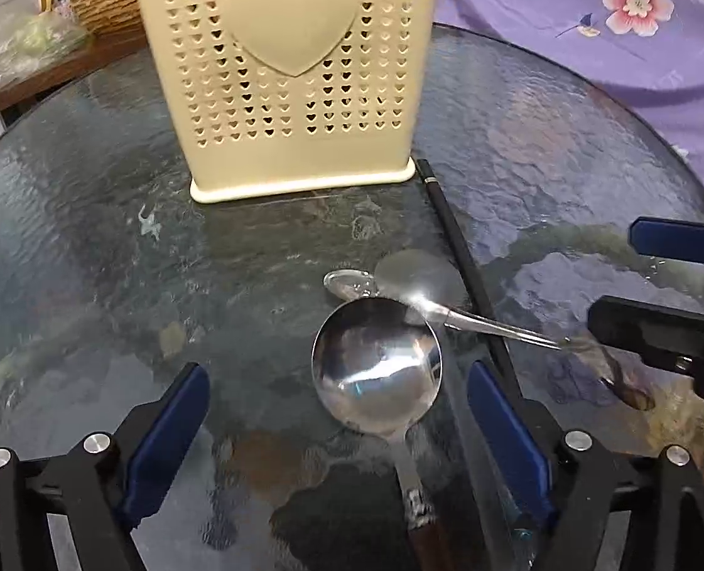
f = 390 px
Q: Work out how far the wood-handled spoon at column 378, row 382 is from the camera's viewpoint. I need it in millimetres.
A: It's roughly 125 millimeters from the lens.
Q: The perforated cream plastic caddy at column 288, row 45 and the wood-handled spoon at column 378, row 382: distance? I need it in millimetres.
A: That's roughly 143 millimeters.
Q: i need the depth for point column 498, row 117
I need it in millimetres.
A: Roughly 286 millimeters from the viewpoint.
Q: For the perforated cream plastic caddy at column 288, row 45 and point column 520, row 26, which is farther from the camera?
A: Point column 520, row 26 is the more distant one.
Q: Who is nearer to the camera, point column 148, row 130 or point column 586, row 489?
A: Point column 586, row 489.
